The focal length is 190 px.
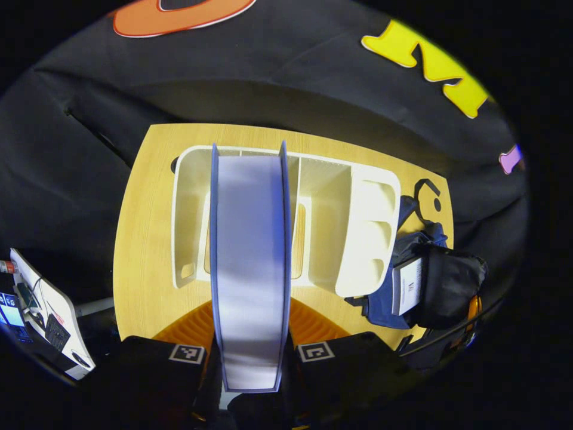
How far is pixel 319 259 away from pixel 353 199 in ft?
0.515

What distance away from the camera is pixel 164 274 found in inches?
12.39

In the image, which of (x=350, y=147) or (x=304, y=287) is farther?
(x=350, y=147)

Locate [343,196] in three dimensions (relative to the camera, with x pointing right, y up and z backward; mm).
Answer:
(89, 31, -282)

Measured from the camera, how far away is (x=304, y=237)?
0.407 m

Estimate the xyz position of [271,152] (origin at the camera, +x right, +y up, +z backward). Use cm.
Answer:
(-1.6, 8.6, -21.9)

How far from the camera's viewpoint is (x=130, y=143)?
437mm

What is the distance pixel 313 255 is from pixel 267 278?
30.9 cm

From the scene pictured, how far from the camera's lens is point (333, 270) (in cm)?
28.7

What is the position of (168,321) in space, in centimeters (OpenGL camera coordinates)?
(-24.6, -26.9, -29.2)

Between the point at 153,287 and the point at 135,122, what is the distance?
507 mm

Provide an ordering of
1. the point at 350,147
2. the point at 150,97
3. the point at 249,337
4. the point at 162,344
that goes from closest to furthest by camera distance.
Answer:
the point at 162,344, the point at 249,337, the point at 150,97, the point at 350,147

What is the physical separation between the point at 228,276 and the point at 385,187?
0.918ft

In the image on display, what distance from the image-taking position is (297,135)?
46.1cm

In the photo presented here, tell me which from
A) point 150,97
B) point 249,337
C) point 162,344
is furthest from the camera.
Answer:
point 150,97

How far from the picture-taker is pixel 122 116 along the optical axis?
0.300 meters

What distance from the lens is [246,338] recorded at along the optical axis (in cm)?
8.8

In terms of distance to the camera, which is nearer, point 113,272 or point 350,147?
point 113,272

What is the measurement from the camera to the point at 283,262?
0.101 m

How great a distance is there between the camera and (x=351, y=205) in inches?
10.27

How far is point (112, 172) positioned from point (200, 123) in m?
0.432

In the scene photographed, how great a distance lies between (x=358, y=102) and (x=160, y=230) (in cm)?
51.8

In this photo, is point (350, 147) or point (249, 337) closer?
point (249, 337)
